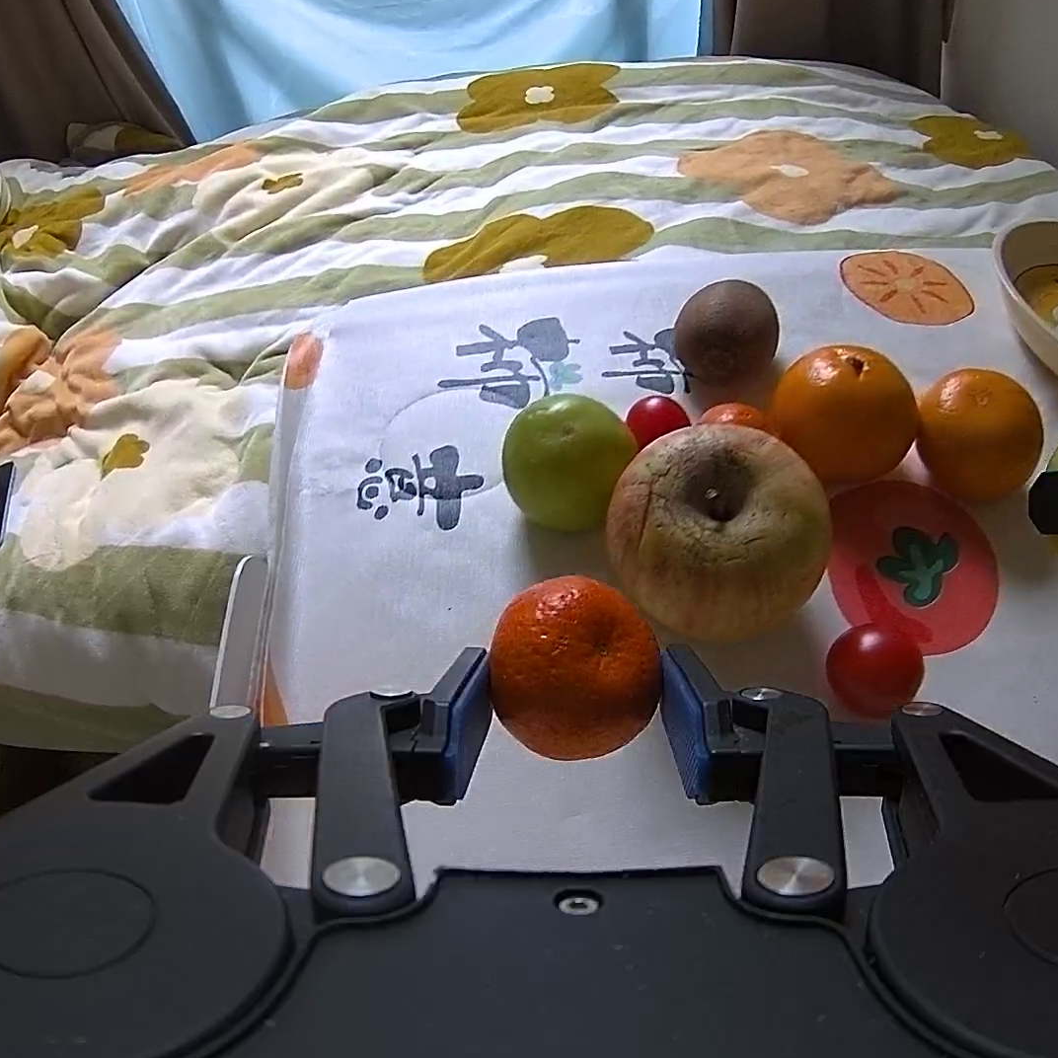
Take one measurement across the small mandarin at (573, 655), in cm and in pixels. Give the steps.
Actual size ≈ 3.6 cm
Endpoints: (569, 575), (580, 759)
Apparent size = sqrt((580 - 569)^2 + (759 - 575)^2) = 184 px
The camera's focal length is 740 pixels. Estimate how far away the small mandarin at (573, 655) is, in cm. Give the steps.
Depth = focal length * actual size / apparent size = 740 * 3.6 / 184 = 14.5 cm
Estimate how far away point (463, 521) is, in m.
0.295
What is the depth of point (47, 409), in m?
0.671
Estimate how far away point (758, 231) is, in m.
0.769
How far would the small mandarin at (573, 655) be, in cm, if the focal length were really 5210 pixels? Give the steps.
Depth = focal length * actual size / apparent size = 5210 * 3.6 / 184 = 101.9 cm
